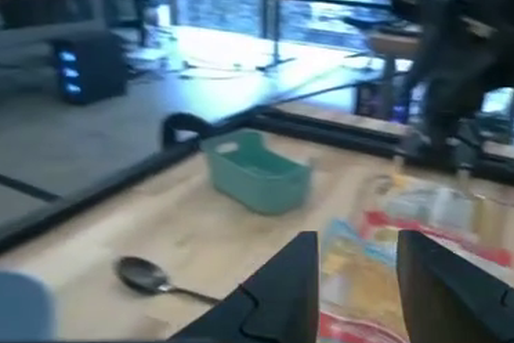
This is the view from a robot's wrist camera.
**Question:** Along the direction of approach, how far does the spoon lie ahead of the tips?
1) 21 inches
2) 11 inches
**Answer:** 2) 11 inches

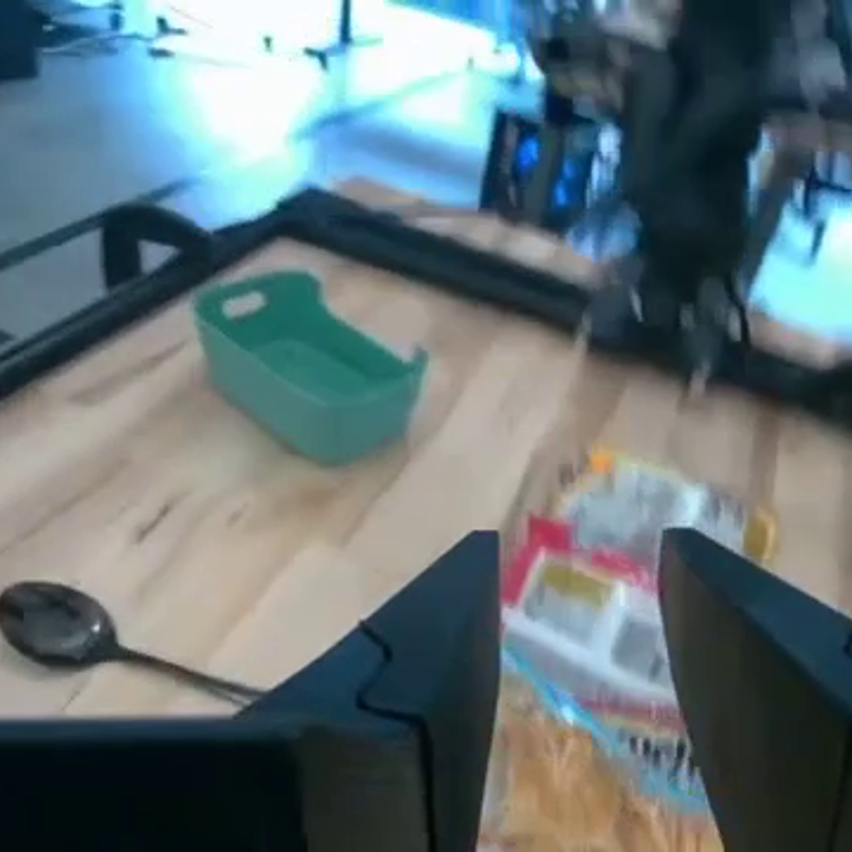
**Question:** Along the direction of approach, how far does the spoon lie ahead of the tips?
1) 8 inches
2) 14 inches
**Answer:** 1) 8 inches

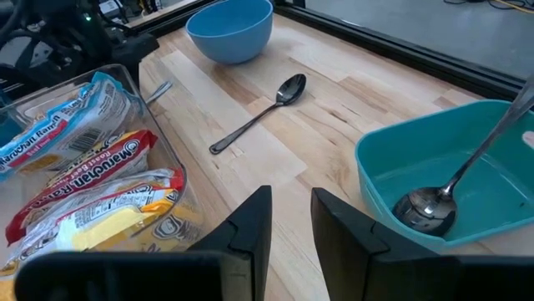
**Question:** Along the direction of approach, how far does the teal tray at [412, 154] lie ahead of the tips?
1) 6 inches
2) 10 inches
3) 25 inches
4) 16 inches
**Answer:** 1) 6 inches

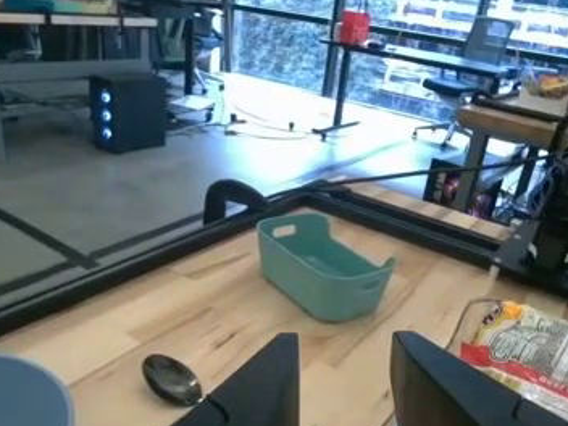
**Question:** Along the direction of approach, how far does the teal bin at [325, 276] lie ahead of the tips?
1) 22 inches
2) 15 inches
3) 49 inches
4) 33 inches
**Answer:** 2) 15 inches

